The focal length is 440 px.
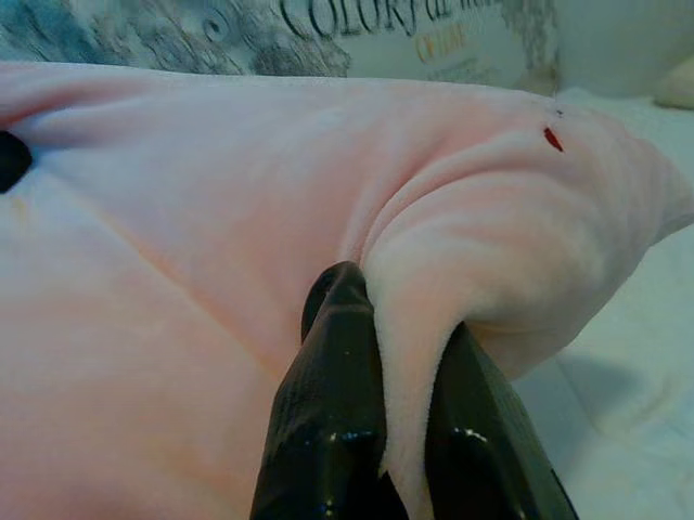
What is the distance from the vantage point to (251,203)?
4.74 inches

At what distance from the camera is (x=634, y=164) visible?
0.15m

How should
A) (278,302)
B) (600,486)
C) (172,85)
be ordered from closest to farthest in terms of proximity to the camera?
(278,302)
(172,85)
(600,486)

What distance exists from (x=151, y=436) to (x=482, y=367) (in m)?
0.07

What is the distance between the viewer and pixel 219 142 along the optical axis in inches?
5.15

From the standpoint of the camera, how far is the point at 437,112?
129mm

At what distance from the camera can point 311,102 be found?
13.5 centimetres

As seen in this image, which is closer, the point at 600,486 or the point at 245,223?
the point at 245,223

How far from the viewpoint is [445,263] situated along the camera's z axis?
0.08m

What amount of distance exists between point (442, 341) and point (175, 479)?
0.06 m

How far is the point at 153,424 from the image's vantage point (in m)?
0.09

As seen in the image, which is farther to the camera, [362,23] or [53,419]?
[362,23]

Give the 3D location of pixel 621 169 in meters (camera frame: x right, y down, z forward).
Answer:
(0.087, -0.028, 0.140)

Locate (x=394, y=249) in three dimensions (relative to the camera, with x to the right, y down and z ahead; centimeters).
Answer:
(0.9, -0.1, 8.6)

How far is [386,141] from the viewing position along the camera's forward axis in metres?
0.12

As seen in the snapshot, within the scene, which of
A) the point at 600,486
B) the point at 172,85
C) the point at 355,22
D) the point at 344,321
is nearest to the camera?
the point at 344,321

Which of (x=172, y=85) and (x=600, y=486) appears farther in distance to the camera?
(x=600, y=486)

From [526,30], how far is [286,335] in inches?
45.20

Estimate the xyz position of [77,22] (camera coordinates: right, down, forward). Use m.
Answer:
(-0.218, -0.190, 0.353)

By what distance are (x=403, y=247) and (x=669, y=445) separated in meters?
0.32

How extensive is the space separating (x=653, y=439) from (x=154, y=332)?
1.098 feet

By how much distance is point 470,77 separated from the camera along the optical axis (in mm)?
838

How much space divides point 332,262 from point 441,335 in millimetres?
50
